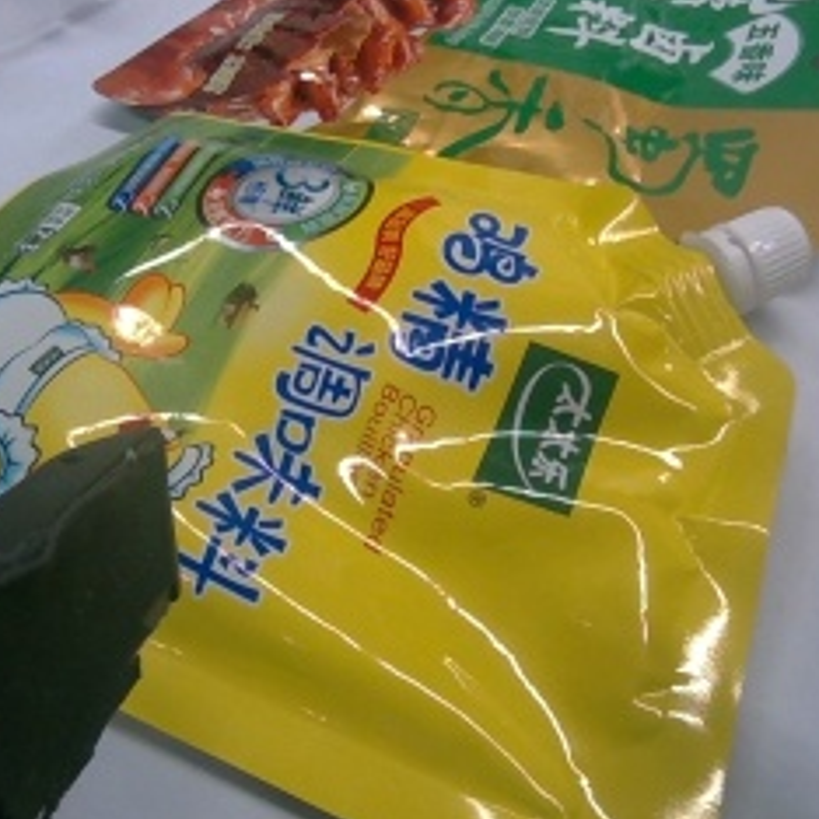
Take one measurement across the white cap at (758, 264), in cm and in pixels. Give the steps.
Physical span ≈ 1.9 cm
Opposite edges: (735, 219), (775, 296)
Span in pixels = √((775 − 735)² + (296 − 219)²) = 87 px
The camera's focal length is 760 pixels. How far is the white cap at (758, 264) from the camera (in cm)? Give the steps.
Distance = focal length × physical span ÷ span in pixels = 760 × 1.9 ÷ 87 = 16.6 cm
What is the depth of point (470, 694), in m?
0.12
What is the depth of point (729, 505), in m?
0.14
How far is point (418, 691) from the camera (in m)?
0.13
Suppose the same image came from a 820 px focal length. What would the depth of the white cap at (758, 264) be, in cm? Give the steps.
Distance = focal length × physical span ÷ span in pixels = 820 × 1.9 ÷ 87 = 17.9 cm
